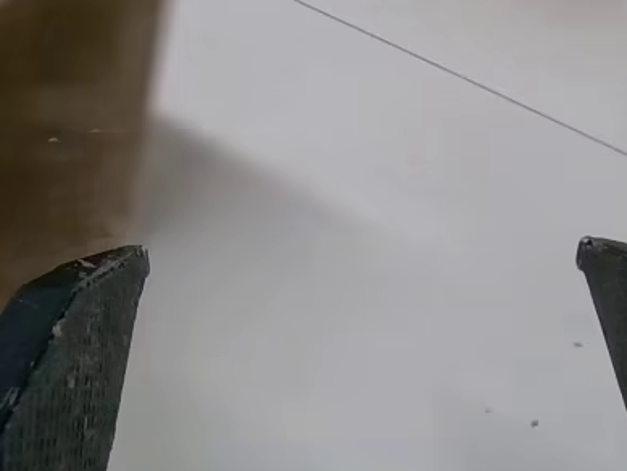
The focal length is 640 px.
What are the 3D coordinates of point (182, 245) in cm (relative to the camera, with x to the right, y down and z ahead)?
(-3.8, 0.3, 18.4)

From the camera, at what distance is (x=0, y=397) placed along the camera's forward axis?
0.060 m

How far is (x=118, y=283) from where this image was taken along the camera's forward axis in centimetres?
9.1

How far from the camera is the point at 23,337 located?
0.222 feet

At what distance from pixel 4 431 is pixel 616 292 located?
3.26 inches

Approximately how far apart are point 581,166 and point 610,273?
0.548 feet

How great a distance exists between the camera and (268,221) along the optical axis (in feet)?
0.649

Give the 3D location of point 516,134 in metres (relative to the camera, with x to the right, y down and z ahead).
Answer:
(0.081, -0.041, 0.255)

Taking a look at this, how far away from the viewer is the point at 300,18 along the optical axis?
0.926ft

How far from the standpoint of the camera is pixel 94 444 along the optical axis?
79mm

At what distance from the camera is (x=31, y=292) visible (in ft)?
0.248

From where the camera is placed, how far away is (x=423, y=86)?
26.6 cm

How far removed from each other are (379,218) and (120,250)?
12.1cm

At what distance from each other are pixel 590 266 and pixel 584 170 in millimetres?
161

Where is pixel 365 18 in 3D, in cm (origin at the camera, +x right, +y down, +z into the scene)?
(2.4, -10.1, 29.3)

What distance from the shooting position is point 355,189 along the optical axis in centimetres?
21.5
